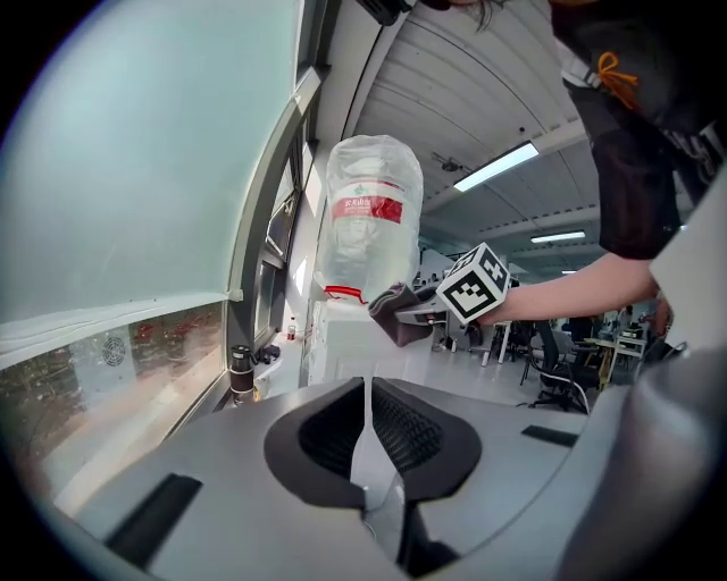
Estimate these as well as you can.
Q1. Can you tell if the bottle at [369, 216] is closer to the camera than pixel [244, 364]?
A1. yes

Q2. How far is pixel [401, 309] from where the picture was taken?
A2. 313 millimetres

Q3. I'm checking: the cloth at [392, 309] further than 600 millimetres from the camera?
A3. no

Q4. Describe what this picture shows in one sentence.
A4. A fisheye view from a gripper shows a large clear water bottle upside down on a white stand beside a window, with a person's arm reaching in near a dark grey cloth and an office in the background.

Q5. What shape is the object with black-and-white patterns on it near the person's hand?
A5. It is a cube.

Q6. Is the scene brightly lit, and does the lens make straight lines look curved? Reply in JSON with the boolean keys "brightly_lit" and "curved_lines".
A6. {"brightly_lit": true, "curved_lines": true}

